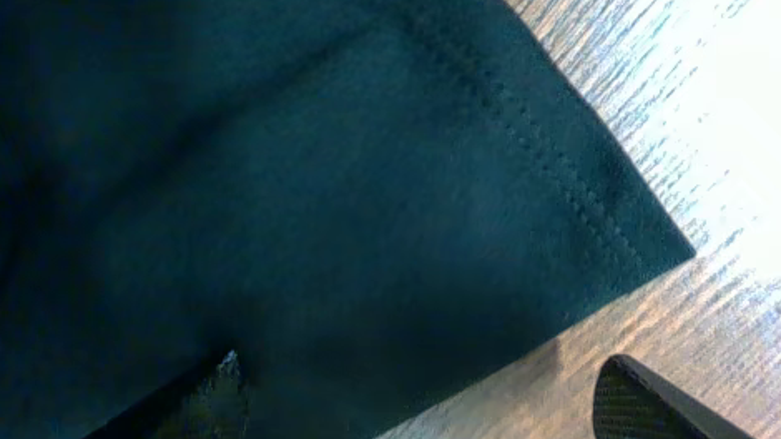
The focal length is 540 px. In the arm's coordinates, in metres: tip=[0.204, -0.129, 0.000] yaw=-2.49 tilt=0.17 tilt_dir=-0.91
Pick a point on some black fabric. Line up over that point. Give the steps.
Black fabric: pixel (278, 162)
Spot straight below the gripper: (418, 348)
Gap right in the image ≈ -0.024 m
Gap up in the image ≈ 0.037 m
Image right, in the arm's axes = (cos(yaw), sin(yaw)) = (cos(-2.49), sin(-2.49)) = (-0.795, -0.606)
Image up, in the arm's axes = (-sin(yaw), cos(yaw)) = (0.606, -0.795)
Move = gap right × image right + gap up × image up = -0.024 × (-0.795, -0.606) + 0.037 × (0.606, -0.795) = (0.042, -0.015) m
New position = tip + move = (0.204, -0.129) + (0.042, -0.015) = (0.246, -0.144) m
Distance to move = √(0.042² + (-0.015)²) = 0.045 m
Already lined up (within 0.02 m)? 0.045 ≥ 0.02, so no
